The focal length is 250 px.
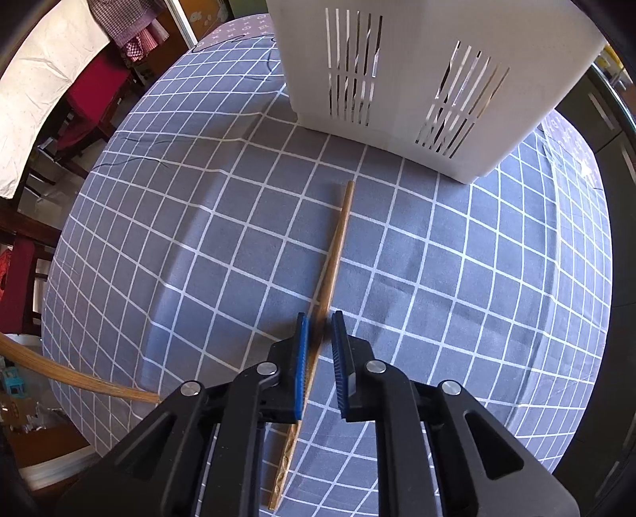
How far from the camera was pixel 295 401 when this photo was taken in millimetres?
69

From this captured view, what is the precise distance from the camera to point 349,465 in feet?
0.364

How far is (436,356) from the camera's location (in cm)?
12.1

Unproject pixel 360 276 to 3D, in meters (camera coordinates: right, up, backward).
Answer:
(0.024, -0.007, -0.133)

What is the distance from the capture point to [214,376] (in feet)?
0.416

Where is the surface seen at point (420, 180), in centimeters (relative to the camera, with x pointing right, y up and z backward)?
(6.7, 5.3, -14.1)

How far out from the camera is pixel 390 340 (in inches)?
4.92

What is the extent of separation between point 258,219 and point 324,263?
4.8cm

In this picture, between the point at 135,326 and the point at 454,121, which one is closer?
the point at 454,121

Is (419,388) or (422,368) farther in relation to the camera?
(422,368)

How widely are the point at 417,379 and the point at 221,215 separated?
0.154m

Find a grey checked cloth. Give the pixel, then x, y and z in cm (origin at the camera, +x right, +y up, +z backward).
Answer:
[199, 239], at (-7.4, 1.5, -14.3)

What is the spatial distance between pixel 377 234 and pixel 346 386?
8.9 cm

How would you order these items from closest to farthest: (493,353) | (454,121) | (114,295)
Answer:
(454,121), (493,353), (114,295)

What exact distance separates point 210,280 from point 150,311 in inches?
2.12

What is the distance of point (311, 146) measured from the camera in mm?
151

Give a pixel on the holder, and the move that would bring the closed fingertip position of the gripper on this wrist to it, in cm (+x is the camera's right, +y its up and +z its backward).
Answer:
[417, 80], offset (4.4, 11.8, 5.0)

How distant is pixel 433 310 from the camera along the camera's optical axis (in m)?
0.126

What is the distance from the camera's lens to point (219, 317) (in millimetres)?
133
